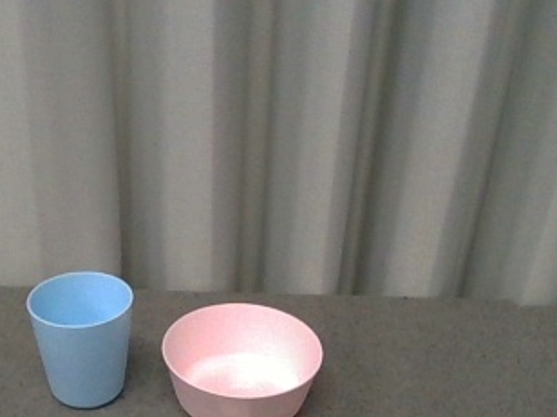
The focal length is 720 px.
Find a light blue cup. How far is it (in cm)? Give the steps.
Pixel: (76, 304)
Opposite edges: (80, 271), (80, 407)
Span in pixels = 407 − 271 = 136 px
Real span ≈ 10.7 cm
Depth = focal length × real span ÷ span in pixels = 720 × 10.7 ÷ 136 = 56.6 cm
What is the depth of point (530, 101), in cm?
63.3
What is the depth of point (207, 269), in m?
0.708
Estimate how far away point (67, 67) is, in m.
0.605
